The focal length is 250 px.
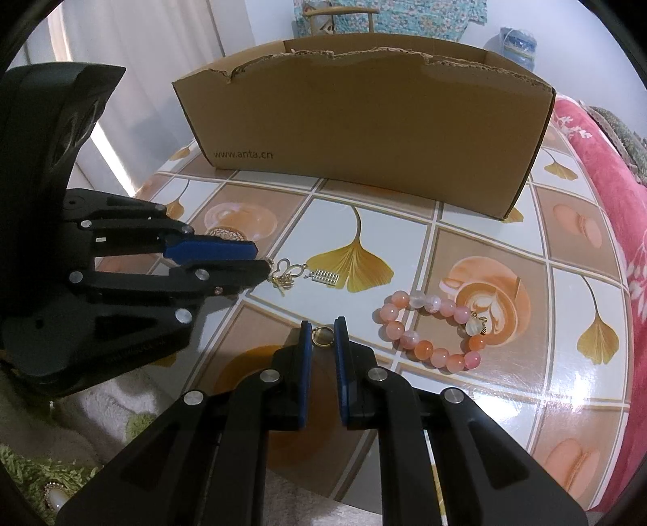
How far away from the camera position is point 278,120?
16.4 cm

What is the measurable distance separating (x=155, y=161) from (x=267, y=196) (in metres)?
1.316

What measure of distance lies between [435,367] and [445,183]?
0.408 feet

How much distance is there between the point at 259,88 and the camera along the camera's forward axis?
0.142m

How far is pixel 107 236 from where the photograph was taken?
0.095m

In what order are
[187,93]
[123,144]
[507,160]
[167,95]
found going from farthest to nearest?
[167,95] → [123,144] → [187,93] → [507,160]

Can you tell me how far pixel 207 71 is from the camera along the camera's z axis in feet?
0.442

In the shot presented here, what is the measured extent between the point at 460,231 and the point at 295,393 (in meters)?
0.150

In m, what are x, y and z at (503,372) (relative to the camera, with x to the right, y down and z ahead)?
(0.100, 0.058, 0.099)

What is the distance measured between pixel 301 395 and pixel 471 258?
0.134 meters

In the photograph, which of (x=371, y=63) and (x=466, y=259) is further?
(x=466, y=259)

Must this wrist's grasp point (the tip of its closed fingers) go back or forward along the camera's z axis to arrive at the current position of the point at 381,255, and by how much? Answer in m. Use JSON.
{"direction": "forward", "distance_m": 0.024}

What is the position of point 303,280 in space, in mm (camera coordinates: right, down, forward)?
(-10, 8, 150)

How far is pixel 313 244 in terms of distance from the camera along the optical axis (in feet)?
0.539

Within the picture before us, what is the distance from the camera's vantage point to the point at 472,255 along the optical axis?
0.469 feet

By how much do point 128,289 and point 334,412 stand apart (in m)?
0.105

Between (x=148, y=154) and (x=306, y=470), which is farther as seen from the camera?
(x=148, y=154)

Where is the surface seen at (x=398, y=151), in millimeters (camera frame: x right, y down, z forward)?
(54, -79, 151)

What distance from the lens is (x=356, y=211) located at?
0.581ft

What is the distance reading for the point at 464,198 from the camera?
158mm

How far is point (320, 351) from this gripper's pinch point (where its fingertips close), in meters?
0.009

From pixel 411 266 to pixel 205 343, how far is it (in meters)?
0.134

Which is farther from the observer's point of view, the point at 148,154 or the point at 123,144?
the point at 148,154

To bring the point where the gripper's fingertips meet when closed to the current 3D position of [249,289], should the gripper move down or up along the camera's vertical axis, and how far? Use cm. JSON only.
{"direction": "up", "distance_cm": 2.3}

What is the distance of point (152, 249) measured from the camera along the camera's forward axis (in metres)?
0.119

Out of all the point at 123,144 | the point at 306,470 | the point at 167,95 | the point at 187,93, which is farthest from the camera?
the point at 167,95

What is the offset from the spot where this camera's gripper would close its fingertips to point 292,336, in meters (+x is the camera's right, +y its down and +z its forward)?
(-0.016, 0.001, 0.002)
